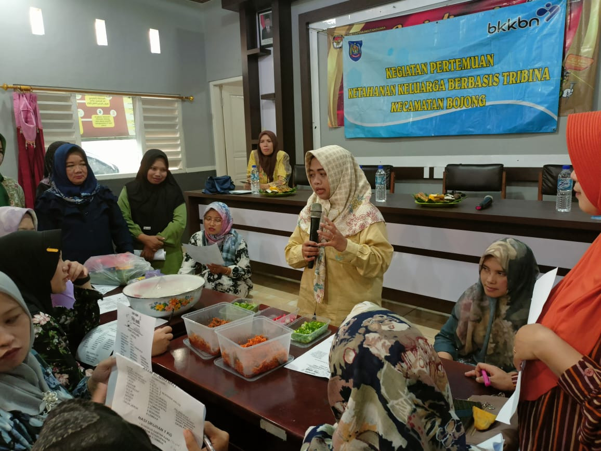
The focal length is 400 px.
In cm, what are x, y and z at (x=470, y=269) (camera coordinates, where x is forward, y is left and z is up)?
(271, -115, -30)

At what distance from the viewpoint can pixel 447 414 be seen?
0.67m

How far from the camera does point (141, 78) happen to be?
5.43m

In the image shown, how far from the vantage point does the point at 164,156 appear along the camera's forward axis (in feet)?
9.58

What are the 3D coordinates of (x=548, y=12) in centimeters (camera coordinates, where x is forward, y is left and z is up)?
(344, -213, 183)

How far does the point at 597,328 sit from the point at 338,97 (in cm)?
453

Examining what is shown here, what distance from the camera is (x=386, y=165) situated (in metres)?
4.63

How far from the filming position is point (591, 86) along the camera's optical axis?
339 centimetres

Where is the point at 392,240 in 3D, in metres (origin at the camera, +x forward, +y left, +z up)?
(3.06, -0.71, -0.12)

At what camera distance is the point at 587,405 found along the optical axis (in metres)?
0.74

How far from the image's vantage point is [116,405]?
93cm

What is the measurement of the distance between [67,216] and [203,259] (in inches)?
32.3

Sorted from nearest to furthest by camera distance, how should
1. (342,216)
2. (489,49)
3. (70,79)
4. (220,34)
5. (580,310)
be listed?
(580,310)
(342,216)
(489,49)
(70,79)
(220,34)

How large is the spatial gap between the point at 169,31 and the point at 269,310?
5.42 m

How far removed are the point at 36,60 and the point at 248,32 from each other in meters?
2.57

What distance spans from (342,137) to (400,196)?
182cm

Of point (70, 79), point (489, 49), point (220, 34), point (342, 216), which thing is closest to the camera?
point (342, 216)

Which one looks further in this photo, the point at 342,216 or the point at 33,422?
the point at 342,216

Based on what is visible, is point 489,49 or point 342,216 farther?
point 489,49

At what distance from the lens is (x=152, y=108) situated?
561cm

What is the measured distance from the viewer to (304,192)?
13.1 feet

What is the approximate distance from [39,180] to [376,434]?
5011 millimetres
